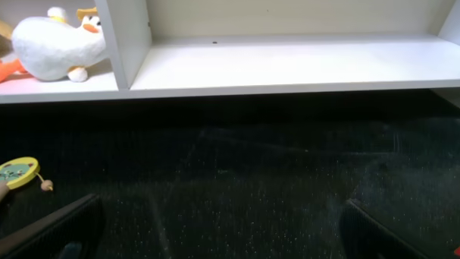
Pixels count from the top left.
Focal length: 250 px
Left or right in the image: which way should the wooden rattle @ (15,172) be moved to line up with the gripper?

Right.

Would the white plush duck @ (57,48) remain out of reach after the fingertips travel 400 millimetres straight toward it?

No.

Vertically in the image, from the wooden rattle @ (15,172) to the white plush duck @ (57,48): up or down?

Up.

